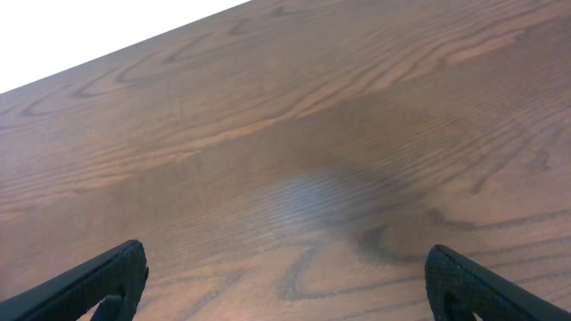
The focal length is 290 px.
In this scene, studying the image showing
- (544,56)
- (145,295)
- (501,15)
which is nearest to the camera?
(145,295)

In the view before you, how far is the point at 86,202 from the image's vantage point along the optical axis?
16.18 inches

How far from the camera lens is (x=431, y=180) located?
31.9 cm

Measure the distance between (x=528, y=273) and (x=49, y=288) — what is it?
341 millimetres

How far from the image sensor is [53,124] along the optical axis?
0.528 m

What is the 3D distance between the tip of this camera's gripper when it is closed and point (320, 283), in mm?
218

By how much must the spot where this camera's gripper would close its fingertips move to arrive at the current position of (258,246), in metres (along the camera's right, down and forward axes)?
(-0.027, 0.062, 0.228)

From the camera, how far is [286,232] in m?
0.325

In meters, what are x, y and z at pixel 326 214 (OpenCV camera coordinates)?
(0.049, 0.062, 0.325)

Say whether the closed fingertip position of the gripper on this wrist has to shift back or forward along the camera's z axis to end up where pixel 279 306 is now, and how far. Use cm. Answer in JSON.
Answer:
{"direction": "forward", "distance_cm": 19.2}

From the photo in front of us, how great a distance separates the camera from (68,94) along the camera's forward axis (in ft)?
1.866

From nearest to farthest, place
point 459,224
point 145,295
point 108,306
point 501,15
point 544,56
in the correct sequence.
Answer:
1. point 108,306
2. point 459,224
3. point 145,295
4. point 544,56
5. point 501,15

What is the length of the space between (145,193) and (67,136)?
0.751 ft

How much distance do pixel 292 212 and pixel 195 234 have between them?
120mm

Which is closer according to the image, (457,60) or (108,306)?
(108,306)

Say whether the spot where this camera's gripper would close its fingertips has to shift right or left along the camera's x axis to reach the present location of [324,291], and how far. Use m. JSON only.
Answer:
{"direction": "right", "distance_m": 0.041}

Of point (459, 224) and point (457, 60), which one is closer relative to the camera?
point (459, 224)

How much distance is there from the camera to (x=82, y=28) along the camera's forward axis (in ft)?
1.910

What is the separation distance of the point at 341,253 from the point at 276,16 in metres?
0.454

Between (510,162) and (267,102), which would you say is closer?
(510,162)

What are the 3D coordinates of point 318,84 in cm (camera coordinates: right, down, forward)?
(5.3, -11.2, 43.3)

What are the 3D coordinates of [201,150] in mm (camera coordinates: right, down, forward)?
(-117, -13, 415)

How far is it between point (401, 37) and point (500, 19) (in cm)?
13.9

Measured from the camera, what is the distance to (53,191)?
43.7 centimetres

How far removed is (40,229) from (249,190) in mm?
309

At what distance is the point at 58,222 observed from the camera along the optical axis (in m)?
0.404

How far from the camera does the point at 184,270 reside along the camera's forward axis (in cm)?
32.8
